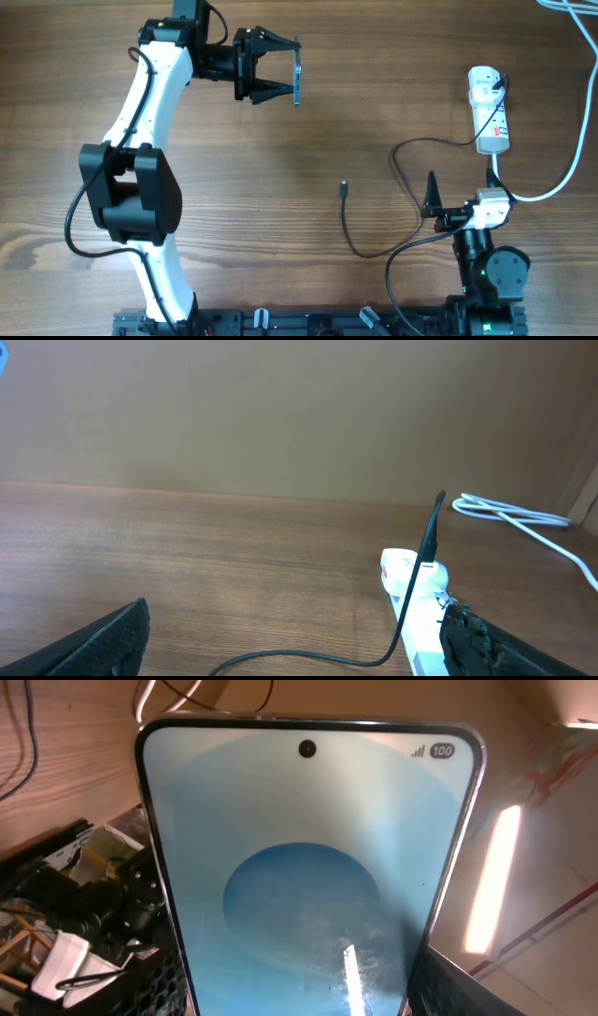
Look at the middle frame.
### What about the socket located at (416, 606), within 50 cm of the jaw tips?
Yes.

